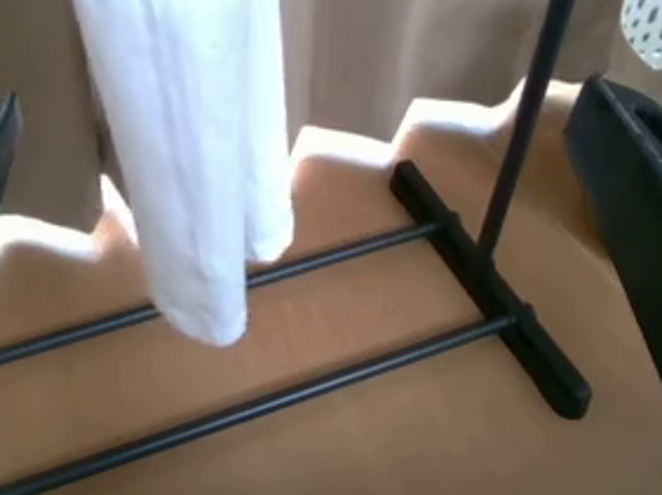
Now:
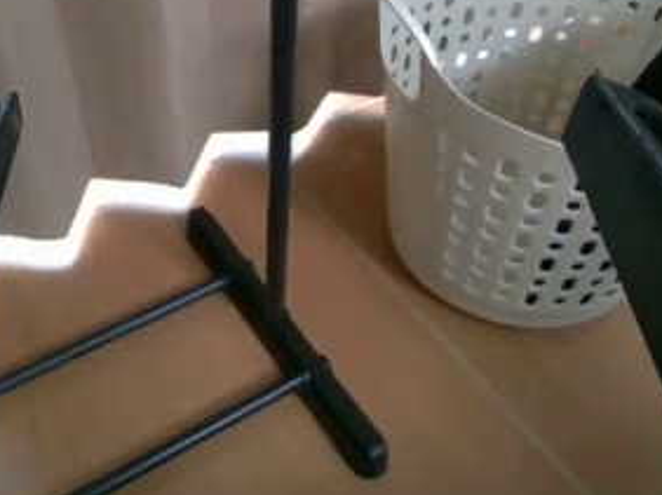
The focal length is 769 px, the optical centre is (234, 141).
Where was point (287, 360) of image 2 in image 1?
[490, 304]
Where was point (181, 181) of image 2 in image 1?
[388, 137]
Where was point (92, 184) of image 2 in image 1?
[304, 130]
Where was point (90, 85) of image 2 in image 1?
[326, 34]
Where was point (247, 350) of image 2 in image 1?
[448, 292]
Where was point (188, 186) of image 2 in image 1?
[393, 142]
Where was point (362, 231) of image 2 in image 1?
[557, 204]
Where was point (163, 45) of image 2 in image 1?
[405, 2]
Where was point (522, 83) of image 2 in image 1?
out of view
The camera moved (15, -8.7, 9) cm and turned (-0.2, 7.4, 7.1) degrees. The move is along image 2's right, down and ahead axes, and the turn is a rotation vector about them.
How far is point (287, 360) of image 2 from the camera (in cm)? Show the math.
Same point in image 1: (490, 304)
Lens distortion: small
Corrected for the turn = (490, 304) rotated by (0.2, -7.4, -7.1) degrees = (401, 270)
Parallax in x = 401 - 287 = 114 px
Pixels from centre = 401 - 234 = 167 px
Depth = (focal length · move right - pixels from centre · move ahead) / parallax = (769 · 15 - 167 · 9) / 114 = (11535 - 1503) / 114 = 10032 / 114 = 88.0 cm
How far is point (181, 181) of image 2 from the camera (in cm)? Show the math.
Same point in image 1: (388, 137)
Lens distortion: small
Corrected for the turn = (388, 137) rotated by (0.2, -7.4, -7.1) degrees = (285, 122)
Parallax in x = 285 - 181 = 104 px
Pixels from centre = 285 - 234 = 51 px
Depth = (focal length · move right - pixels from centre · move ahead) / parallax = (769 · 15 - 51 · 9) / 104 = (11535 - 459) / 104 = 11076 / 104 = 106.5 cm
